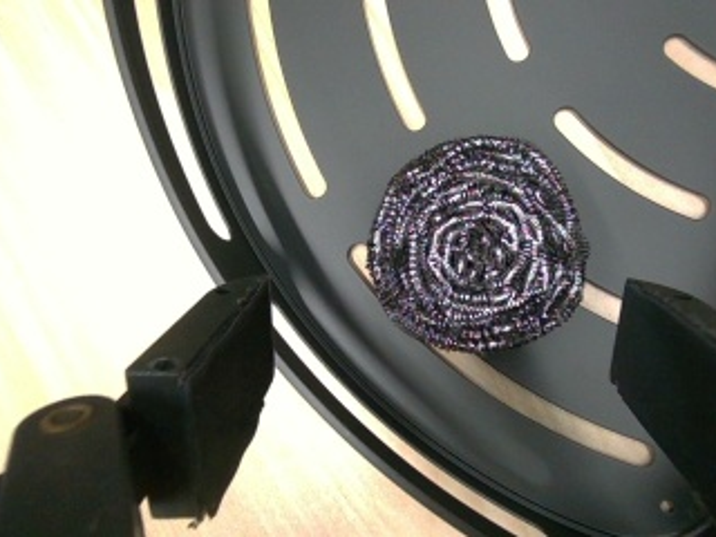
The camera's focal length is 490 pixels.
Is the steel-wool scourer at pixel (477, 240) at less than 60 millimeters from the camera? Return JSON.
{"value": false}
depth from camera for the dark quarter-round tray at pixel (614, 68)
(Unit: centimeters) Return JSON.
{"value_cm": 14.8}
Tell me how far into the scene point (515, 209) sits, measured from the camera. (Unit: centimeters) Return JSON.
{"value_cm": 11.9}
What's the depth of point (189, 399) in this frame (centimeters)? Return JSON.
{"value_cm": 6.8}
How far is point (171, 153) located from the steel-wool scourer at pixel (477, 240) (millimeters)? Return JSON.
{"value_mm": 90}
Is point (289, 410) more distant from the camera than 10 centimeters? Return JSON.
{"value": true}
